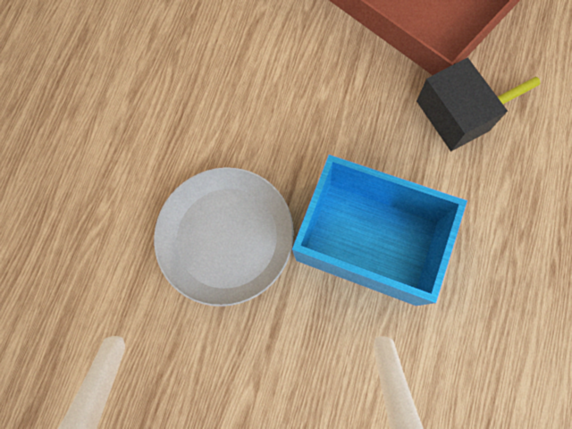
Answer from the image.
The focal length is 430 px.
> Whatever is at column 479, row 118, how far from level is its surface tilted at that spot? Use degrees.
0 degrees.
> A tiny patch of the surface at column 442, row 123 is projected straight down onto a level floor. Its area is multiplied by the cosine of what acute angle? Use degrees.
90 degrees.
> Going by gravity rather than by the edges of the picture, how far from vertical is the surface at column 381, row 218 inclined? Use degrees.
90 degrees.
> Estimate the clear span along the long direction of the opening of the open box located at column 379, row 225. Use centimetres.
12 cm.
